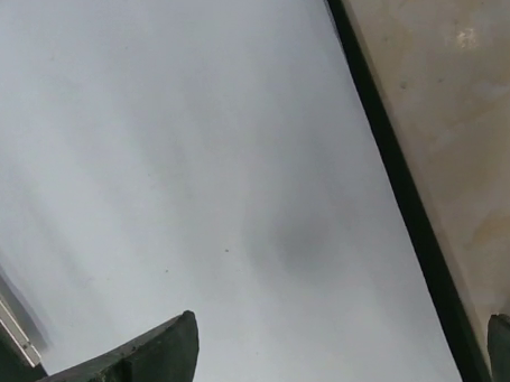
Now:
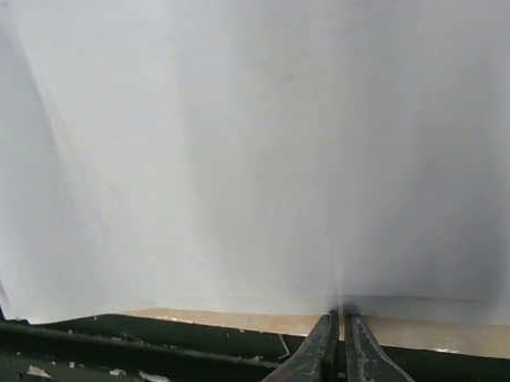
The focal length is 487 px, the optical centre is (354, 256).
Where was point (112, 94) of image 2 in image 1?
out of view
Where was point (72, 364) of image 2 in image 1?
out of view
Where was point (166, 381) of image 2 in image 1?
out of view
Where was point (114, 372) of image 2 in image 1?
out of view
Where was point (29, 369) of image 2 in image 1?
out of view
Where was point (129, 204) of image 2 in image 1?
out of view
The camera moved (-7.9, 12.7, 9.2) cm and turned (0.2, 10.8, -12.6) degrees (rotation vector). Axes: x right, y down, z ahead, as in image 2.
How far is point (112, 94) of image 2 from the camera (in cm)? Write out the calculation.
Match in image 1: out of view, so can't triangulate
Depth ≈ 14.1 cm
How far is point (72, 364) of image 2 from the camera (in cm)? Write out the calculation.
Match in image 1: out of view, so can't triangulate
Depth ≈ 20.1 cm
